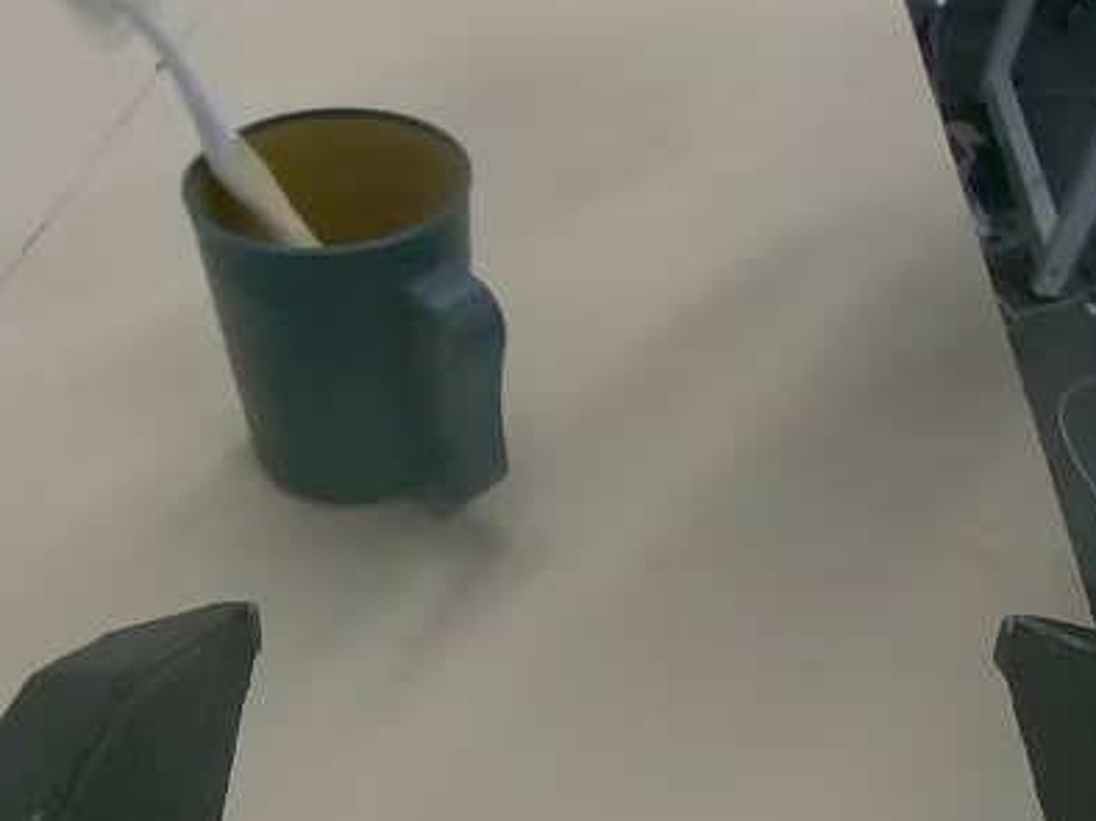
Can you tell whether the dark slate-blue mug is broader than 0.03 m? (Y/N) Y
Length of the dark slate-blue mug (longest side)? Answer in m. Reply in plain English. The true length of the dark slate-blue mug, not its pixel size, is 0.110 m.
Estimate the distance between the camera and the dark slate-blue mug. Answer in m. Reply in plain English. The camera sees the dark slate-blue mug at a depth of 0.289 m.
